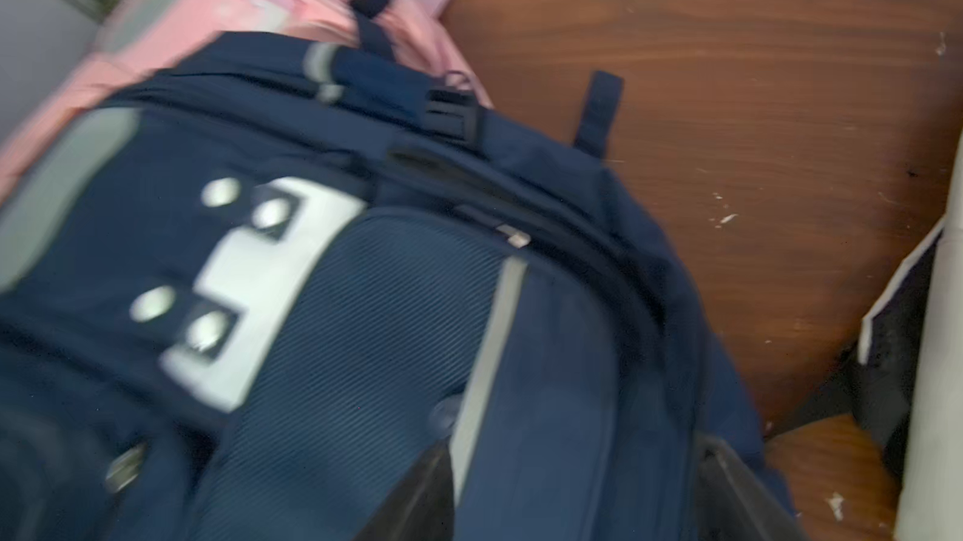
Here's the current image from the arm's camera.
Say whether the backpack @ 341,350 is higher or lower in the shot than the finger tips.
Higher
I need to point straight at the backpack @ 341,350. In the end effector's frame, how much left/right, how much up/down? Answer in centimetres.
Left: 9.0 centimetres, down: 4.1 centimetres
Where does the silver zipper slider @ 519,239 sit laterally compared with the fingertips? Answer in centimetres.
Left: 1.0 centimetres
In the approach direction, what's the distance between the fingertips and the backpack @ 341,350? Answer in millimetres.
77 millimetres
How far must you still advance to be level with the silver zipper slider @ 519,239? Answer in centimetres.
10.9 centimetres
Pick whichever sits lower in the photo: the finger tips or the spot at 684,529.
The spot at 684,529
